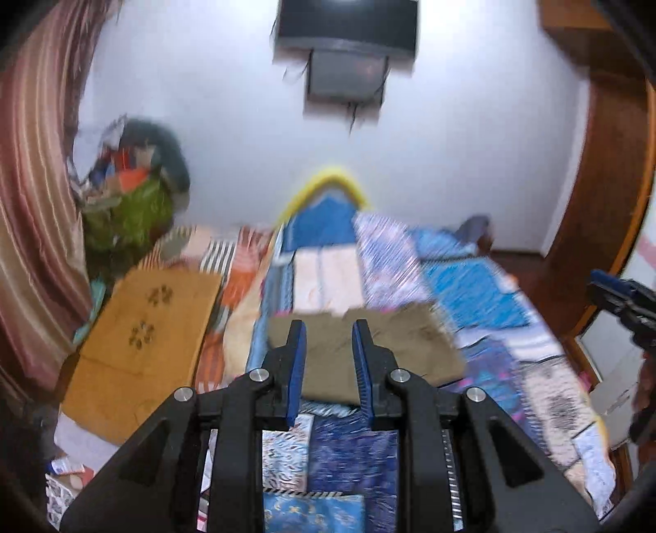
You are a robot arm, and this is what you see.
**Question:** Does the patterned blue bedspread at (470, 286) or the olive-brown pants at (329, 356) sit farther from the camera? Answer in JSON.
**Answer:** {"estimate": "patterned blue bedspread"}

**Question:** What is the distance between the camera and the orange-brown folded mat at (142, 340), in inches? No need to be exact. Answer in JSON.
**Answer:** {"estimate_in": 17}

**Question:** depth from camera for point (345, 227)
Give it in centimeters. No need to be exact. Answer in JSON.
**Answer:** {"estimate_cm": 70}

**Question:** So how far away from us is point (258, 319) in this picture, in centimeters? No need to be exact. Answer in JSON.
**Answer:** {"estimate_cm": 53}

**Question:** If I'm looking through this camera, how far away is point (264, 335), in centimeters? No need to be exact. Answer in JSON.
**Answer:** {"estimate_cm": 49}

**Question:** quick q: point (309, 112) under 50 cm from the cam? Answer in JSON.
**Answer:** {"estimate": false}

